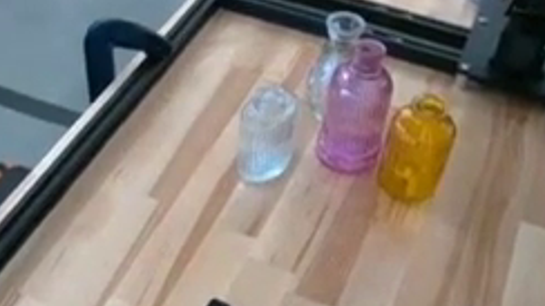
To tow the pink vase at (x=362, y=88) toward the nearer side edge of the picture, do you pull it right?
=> yes
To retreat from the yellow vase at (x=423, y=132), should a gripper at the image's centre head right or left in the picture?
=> left
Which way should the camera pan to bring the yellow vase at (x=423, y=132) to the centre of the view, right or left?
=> right
